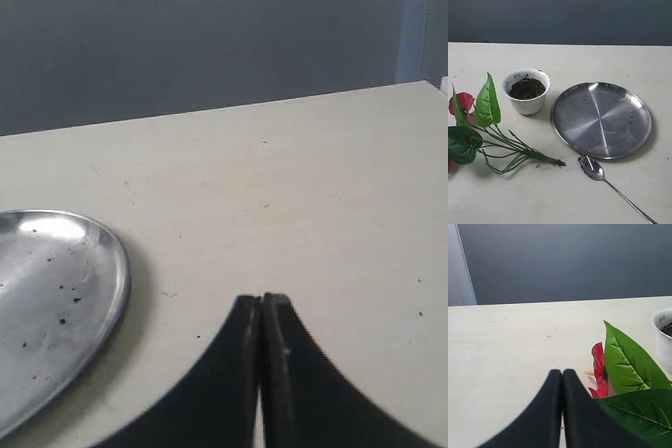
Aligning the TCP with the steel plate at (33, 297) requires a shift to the left.
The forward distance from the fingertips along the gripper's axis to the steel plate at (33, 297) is 223 mm.
